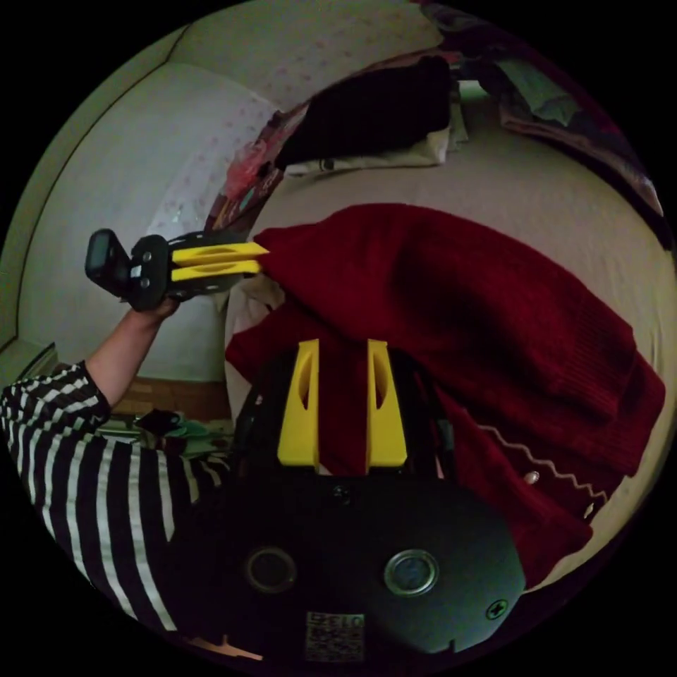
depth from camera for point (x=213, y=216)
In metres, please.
Around 1.43 m.
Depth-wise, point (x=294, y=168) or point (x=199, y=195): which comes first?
The closer one is point (x=294, y=168).
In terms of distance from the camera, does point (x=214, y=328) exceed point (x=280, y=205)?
Yes.
